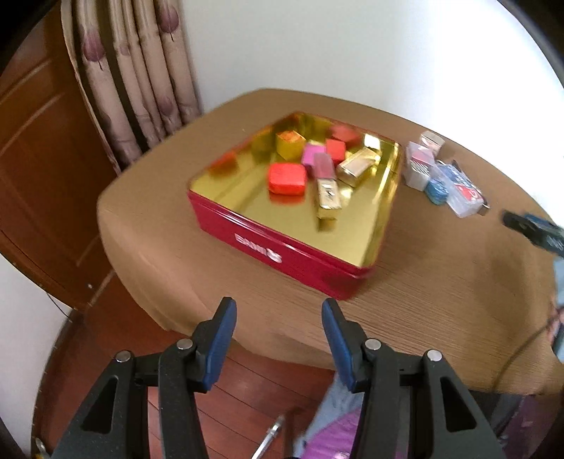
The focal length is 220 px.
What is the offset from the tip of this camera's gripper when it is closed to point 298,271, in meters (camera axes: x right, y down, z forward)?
(0.017, -0.011, 0.045)

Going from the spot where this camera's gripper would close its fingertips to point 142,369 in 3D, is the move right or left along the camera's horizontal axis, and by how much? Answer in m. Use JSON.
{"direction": "left", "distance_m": 0.052}

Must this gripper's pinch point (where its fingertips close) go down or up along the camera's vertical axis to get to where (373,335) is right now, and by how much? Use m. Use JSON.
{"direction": "down", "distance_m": 0.044}

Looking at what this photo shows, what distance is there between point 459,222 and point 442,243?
0.234 ft

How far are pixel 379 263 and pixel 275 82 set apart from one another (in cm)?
67.4

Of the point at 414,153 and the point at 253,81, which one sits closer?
the point at 414,153

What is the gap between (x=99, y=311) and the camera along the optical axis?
72.7 centimetres

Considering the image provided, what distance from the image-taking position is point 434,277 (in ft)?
0.606

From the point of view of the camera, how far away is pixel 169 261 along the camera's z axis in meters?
0.219

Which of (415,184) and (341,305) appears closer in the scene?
(341,305)

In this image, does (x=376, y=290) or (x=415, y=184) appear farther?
(x=415, y=184)

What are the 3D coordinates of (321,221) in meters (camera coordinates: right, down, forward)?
(0.046, -0.022, 0.231)

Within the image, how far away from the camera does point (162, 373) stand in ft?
0.180

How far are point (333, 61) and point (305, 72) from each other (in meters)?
0.101

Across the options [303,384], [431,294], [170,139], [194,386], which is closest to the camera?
[194,386]

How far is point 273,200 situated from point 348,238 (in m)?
0.096

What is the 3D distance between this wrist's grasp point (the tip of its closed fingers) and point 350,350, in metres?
0.065

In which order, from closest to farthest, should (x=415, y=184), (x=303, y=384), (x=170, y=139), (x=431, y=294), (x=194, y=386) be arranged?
1. (x=194, y=386)
2. (x=431, y=294)
3. (x=415, y=184)
4. (x=170, y=139)
5. (x=303, y=384)

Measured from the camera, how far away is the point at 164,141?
376mm

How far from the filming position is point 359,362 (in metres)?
0.067

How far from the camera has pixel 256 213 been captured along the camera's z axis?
240 mm

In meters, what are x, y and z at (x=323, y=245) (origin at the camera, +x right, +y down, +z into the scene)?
(0.045, 0.003, 0.214)

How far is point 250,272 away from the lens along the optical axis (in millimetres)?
198

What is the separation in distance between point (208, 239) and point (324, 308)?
15.7 cm

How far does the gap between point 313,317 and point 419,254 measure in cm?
14.0

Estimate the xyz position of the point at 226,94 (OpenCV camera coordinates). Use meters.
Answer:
(-0.204, -0.571, 0.681)

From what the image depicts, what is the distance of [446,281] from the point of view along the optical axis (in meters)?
0.180
